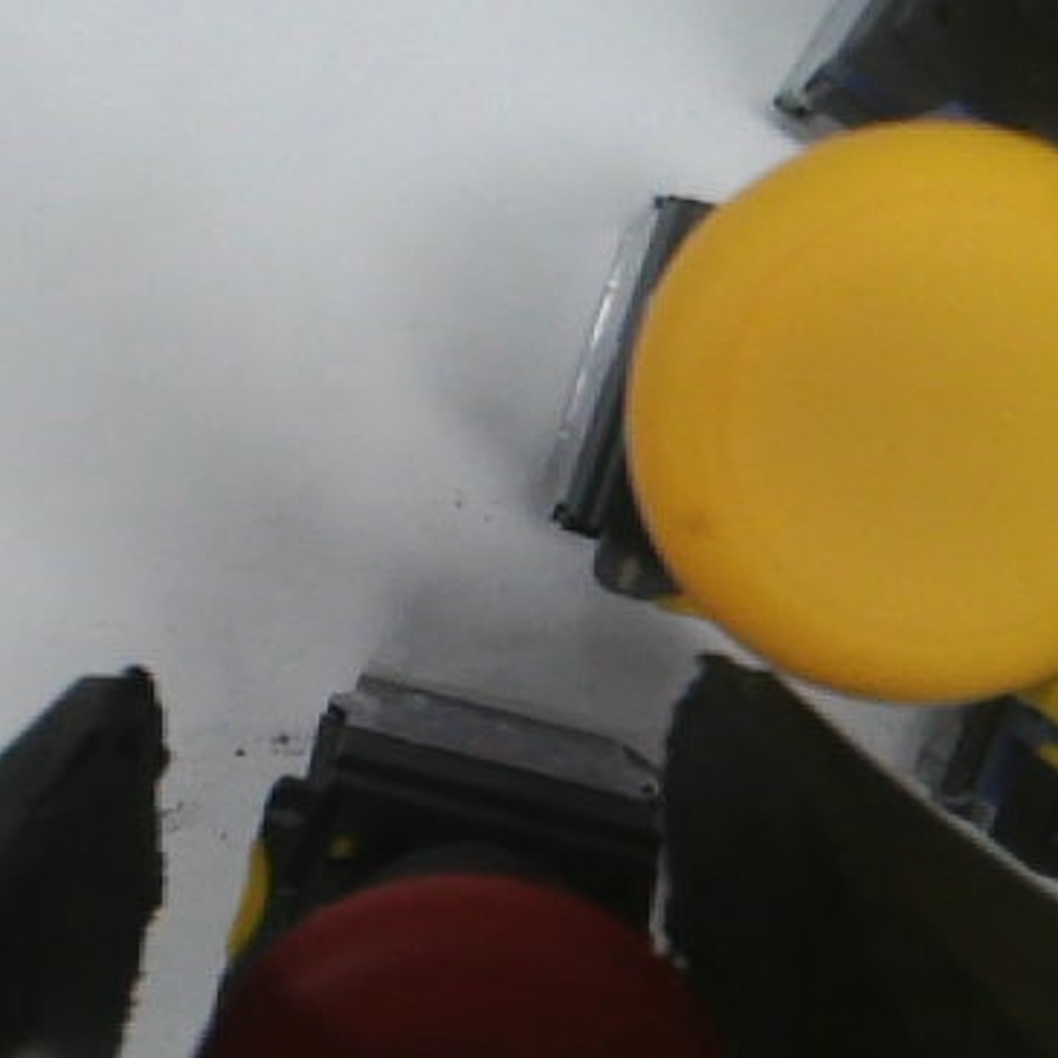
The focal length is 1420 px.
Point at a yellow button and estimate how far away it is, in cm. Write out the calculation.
Pixel: (926, 404)
Edge pixels: (833, 686), (1016, 136)
Span in the image = sqrt((1016 - 833)**2 + (686 - 136)**2) = 580 px
Actual span ~ 3.8 cm
Distance from the camera = focal length * actual span / span in the image = 1420 * 3.8 / 580 = 9.3 cm
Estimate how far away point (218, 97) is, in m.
0.166
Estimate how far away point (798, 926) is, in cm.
9.3
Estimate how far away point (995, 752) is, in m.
0.150
